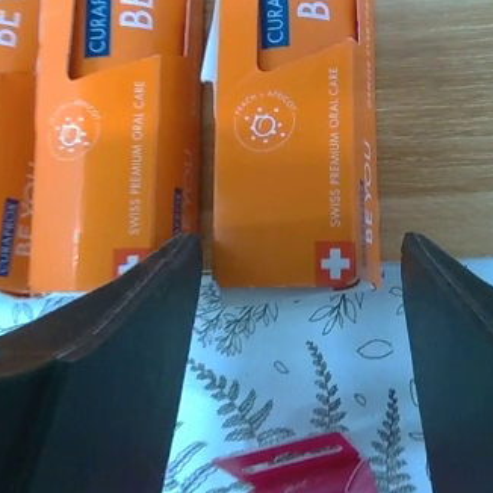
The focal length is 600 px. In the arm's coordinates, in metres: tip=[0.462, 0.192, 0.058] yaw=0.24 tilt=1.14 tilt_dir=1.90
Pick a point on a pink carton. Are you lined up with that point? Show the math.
Pink carton: pixel (312, 483)
Where the gripper would land, going straight down: (298, 249)
Gap right in the image ≈ 0.001 m
Gap up in the image ≈ -0.058 m
Image right, in the arm's axes = (cos(yaw), sin(yaw)) = (cos(0.24), sin(0.24)) = (0.971, 0.238)
Image up, in the arm's axes = (-sin(yaw), cos(yaw)) = (-0.238, 0.971)
Move = gap right * image right + gap up * image up = 0.001 * (0.971, 0.238) + (-0.058) * (-0.238, 0.971) = (0.015, -0.056) m
Target = tip + move = (0.462, 0.192) + (0.015, -0.056) = (0.477, 0.136) m
Length of the move = sqrt(0.015^2 + (-0.056)^2) = 0.058 m
Lined up (within 0.02 m)? 0.058 >= 0.02, so no
